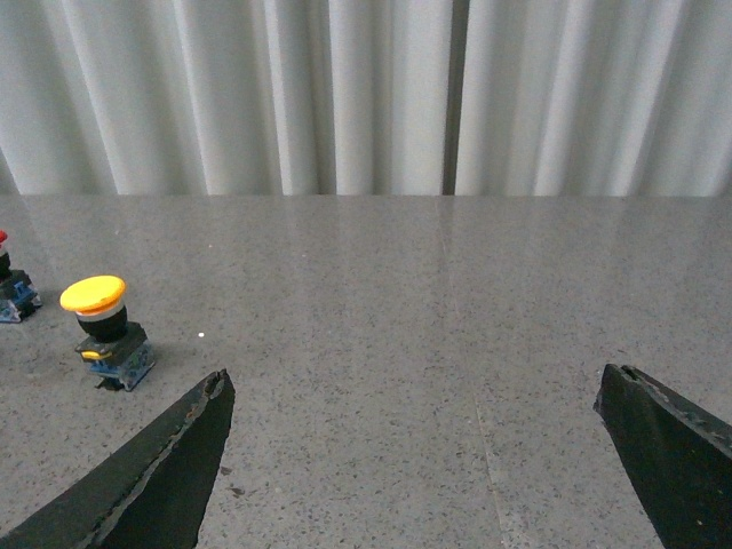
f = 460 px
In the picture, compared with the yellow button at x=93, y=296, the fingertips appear lower.
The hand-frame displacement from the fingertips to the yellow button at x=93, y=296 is 0.18 m to the left, 0.08 m down and 0.17 m forward.
